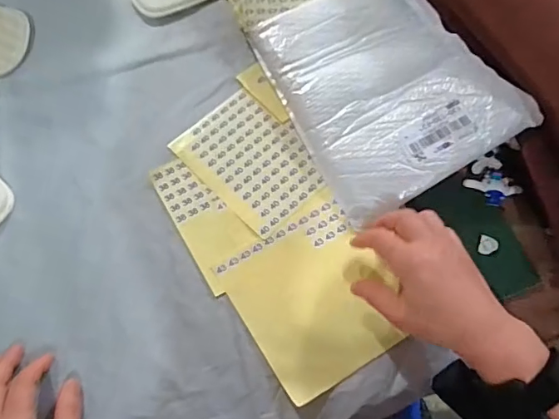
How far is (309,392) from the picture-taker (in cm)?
41.4

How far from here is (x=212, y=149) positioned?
51.4cm

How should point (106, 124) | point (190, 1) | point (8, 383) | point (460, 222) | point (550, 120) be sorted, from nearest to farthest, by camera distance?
point (8, 383), point (550, 120), point (106, 124), point (190, 1), point (460, 222)

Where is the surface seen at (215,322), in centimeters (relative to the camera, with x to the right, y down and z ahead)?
(-6.2, 10.8, 44.0)

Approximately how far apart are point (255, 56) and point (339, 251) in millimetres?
260

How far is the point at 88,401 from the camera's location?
1.348ft

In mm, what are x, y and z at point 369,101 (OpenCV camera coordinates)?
(96, -116, 510)

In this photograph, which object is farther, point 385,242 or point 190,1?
point 190,1

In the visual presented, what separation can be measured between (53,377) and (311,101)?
0.380 metres

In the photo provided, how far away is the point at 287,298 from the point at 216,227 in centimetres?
10.3

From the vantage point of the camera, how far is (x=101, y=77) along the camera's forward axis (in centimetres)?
54.5

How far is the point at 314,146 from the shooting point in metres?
0.504

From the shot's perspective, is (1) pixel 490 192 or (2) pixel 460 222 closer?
(1) pixel 490 192

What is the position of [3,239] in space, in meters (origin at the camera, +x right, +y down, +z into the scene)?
(-0.288, 0.031, 0.470)

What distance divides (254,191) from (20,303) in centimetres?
26.0

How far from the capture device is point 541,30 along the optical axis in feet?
1.596

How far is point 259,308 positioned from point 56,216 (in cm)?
23.6

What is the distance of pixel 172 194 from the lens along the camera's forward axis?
1.607ft

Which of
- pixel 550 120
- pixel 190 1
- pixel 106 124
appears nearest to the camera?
pixel 550 120

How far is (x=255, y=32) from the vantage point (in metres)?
0.554

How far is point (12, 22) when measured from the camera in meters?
0.558

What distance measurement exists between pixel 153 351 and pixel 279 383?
122mm

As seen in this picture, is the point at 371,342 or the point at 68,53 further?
the point at 68,53
